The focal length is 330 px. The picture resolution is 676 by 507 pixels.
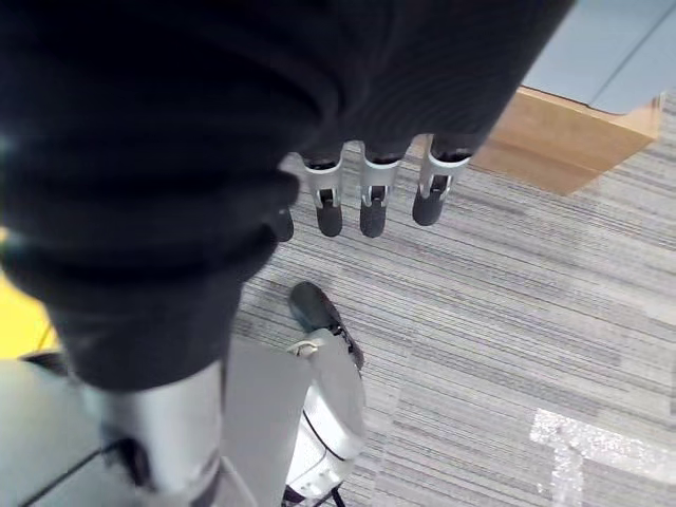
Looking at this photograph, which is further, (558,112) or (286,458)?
(558,112)

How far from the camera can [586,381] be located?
1.878ft

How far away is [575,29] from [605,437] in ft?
2.002

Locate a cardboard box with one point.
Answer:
[570,136]

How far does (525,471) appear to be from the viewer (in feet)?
1.792

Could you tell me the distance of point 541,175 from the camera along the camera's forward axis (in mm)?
615

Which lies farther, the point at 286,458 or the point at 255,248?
the point at 286,458

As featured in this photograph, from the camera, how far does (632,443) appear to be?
550mm

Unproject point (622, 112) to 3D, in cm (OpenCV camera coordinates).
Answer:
(41.3, -21.8, 45.6)

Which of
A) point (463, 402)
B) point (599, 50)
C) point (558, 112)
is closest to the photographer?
point (599, 50)

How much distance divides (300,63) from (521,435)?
67.7 cm

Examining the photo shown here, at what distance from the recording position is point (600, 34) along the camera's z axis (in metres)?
0.371

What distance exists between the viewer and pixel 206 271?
6.2 centimetres

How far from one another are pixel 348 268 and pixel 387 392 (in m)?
0.225

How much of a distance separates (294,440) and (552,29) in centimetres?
20.1

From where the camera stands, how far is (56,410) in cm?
11.4

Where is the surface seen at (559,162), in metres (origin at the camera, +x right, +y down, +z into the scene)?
(0.403, -0.184, 0.570)

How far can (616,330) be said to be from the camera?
1.931 ft
